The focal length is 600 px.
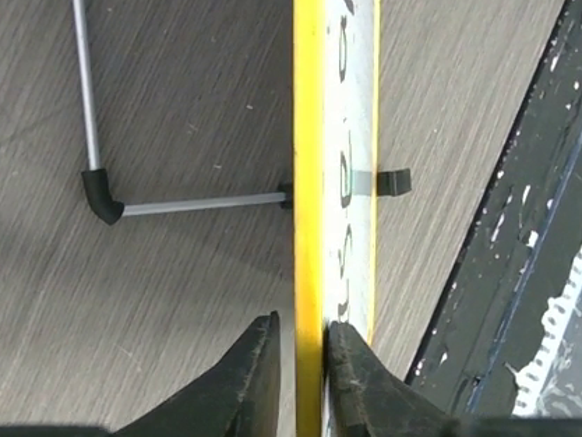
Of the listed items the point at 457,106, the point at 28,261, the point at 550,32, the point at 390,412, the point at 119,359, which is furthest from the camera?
the point at 550,32

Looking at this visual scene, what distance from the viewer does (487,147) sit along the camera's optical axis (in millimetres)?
396

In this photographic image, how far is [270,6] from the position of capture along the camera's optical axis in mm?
312

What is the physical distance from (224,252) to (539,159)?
24.2 centimetres

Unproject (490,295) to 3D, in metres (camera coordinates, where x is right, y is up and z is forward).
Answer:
(0.138, -0.053, 0.410)

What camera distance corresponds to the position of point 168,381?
305 mm

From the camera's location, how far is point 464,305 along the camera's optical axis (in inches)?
15.72

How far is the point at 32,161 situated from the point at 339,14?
0.17 meters

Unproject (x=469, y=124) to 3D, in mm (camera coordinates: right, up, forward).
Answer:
(114, 59, 386)

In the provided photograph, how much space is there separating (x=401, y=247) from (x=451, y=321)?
69mm

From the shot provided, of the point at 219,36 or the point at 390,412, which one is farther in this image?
the point at 219,36

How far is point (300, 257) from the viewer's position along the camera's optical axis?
0.12 metres

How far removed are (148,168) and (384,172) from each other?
0.401 feet

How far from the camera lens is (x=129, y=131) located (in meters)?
0.28

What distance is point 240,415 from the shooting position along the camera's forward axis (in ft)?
0.29

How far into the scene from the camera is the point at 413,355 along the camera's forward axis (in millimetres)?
383

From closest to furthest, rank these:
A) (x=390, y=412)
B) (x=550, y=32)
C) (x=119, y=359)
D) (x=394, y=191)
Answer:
(x=390, y=412) < (x=119, y=359) < (x=394, y=191) < (x=550, y=32)

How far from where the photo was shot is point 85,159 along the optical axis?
27.7 centimetres

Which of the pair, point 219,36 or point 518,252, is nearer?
point 219,36

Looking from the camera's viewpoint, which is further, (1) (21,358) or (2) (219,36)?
(2) (219,36)

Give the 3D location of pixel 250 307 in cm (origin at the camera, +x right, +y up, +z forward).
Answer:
(-2.1, -4.8, 32.3)

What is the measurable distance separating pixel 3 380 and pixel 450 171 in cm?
27.6

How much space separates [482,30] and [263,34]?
0.506ft
